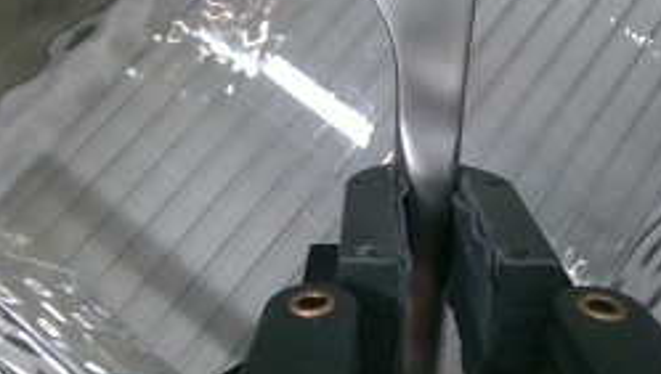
closer to viewer the spot at pixel (261, 72) vs the spot at pixel (418, 208) = the spot at pixel (418, 208)
depth difference (the spot at pixel (349, 147) farther than the knife seen at (426, 11)) = 0.08 meters
the knife seen at (426, 11) distance from the spot at pixel (152, 171) = 0.11 meters
the spot at pixel (449, 86) vs the spot at pixel (11, 54) closest = the spot at pixel (449, 86)
the spot at pixel (11, 54) → the spot at pixel (542, 25) length = 0.15 meters
distance between the spot at pixel (418, 208) and the spot at pixel (349, 147) = 0.08 meters
distance from camera to the spot at pixel (152, 171) = 0.17 meters
the spot at pixel (542, 25) distance from lens = 0.17 meters
